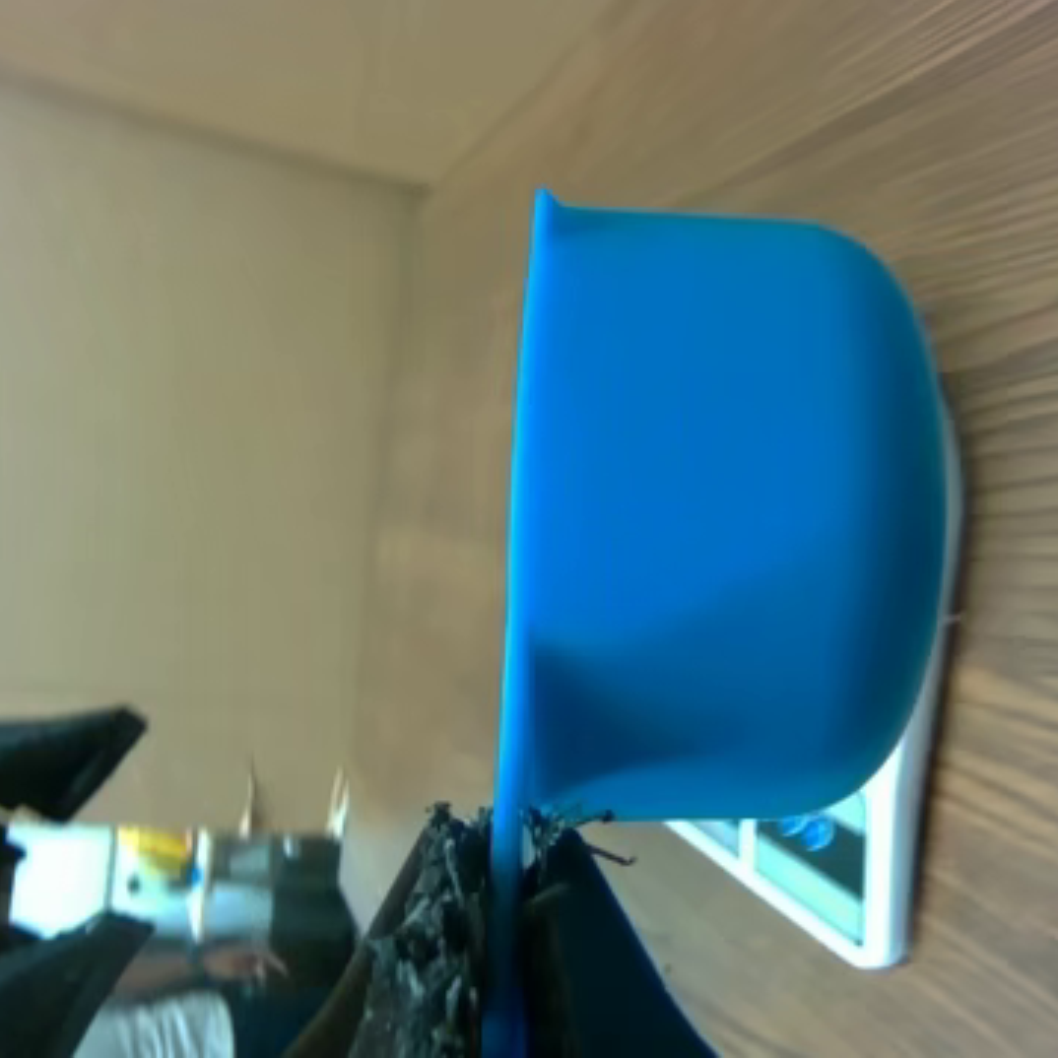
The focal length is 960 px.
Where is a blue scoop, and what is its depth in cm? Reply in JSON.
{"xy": [728, 483], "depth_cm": 10.1}
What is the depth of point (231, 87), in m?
0.872
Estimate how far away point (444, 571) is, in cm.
85.6
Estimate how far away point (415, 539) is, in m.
0.953
